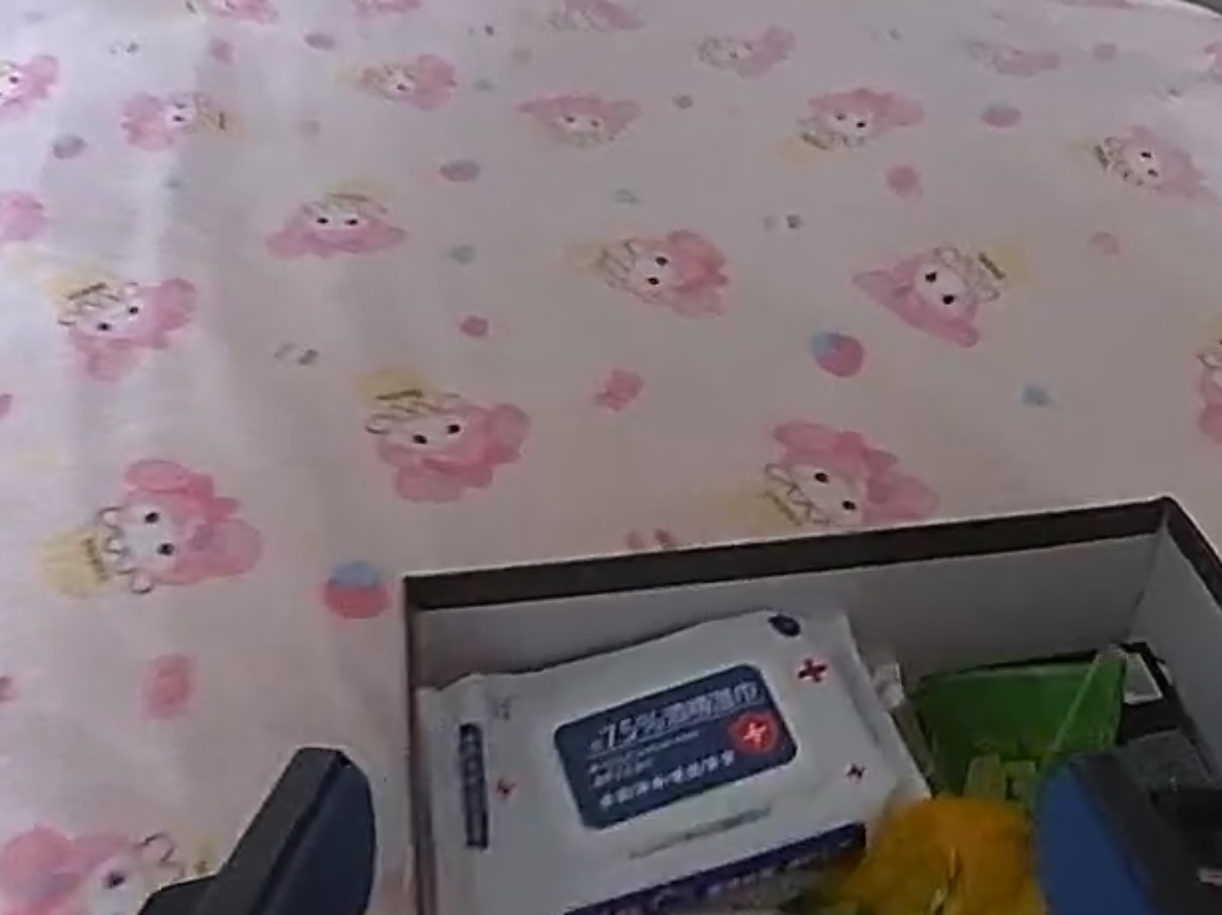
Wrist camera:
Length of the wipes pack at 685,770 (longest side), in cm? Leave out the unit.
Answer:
15.8
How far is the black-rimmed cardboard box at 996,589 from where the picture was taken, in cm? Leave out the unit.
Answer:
45.6
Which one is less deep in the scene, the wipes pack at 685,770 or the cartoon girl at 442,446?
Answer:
wipes pack
